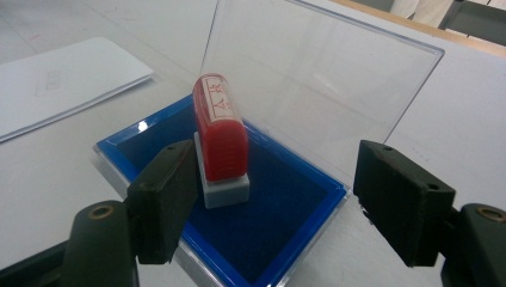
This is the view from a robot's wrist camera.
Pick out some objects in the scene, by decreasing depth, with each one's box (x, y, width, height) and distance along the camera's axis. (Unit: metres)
white paper: [0, 38, 153, 104], 0.213 m
blue ink pad: [97, 96, 249, 190], 0.127 m

